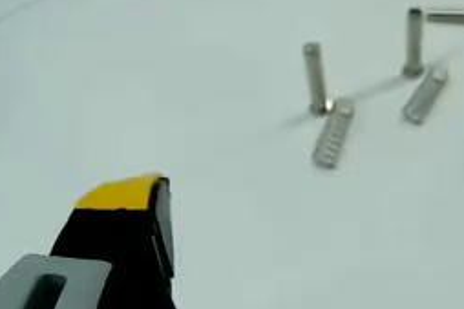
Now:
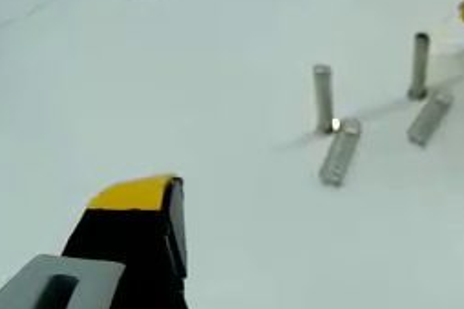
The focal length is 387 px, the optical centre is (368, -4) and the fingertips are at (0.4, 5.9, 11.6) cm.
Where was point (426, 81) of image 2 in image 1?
[421, 58]
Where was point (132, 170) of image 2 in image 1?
[121, 169]
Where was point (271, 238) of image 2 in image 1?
[263, 226]
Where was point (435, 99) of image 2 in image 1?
[431, 76]
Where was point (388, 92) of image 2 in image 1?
[381, 70]
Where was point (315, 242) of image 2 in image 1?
[308, 228]
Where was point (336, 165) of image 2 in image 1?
[329, 147]
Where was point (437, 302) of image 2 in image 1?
[435, 291]
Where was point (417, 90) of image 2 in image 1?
[412, 67]
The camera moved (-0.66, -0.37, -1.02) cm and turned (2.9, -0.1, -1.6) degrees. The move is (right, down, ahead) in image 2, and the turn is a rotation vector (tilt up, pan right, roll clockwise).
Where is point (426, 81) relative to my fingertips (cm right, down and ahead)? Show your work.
In image 1: (421, 58)
Lens distortion: small
Without the rotation = (421, 58) rotated by (-2.9, 0.1, 1.6) degrees = (420, 80)
Parallax in x = 420 - 426 = -6 px, too small to triangulate
Depth ≈ 33.4 cm
Right of the camera ≈ 5.1 cm
Down from the camera ≈ 7.5 cm
From the fingertips = (right, down, depth) - fingertips = (5.1, 7.5, 33.4) - (0.4, 5.9, 11.6) = (4.7, 1.6, 21.8) cm
Is that point where the fingertips would close? no
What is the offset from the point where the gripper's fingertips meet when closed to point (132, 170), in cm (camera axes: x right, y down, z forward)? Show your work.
In image 1: (121, 169)
Lens distortion: too large to triangulate
Depth ≈ 22.7 cm
Right of the camera ≈ -17.5 cm
Down from the camera ≈ 12.9 cm
From the fingertips = (right, down, depth) - fingertips = (-17.5, 12.9, 22.7) - (0.4, 5.9, 11.6) = (-17.9, 7.0, 11.1) cm
Is that point where the fingertips would close? no
